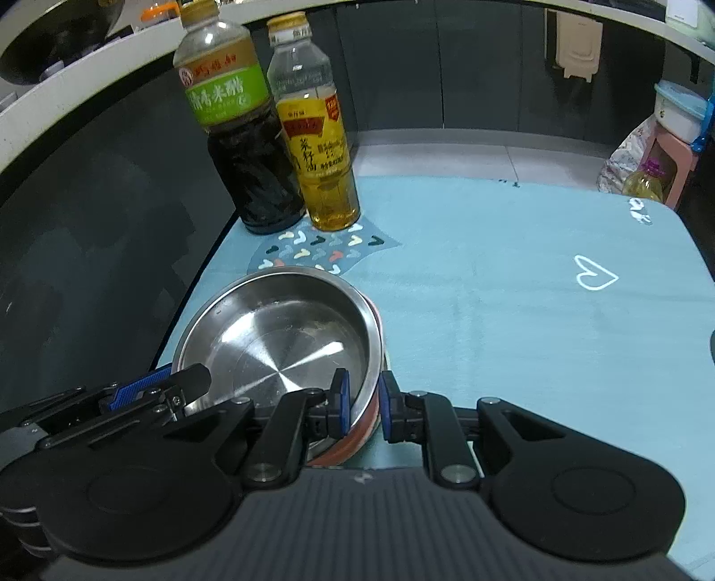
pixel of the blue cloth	536,313
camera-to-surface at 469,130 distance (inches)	49
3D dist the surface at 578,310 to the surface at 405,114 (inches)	51
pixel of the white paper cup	not in frame
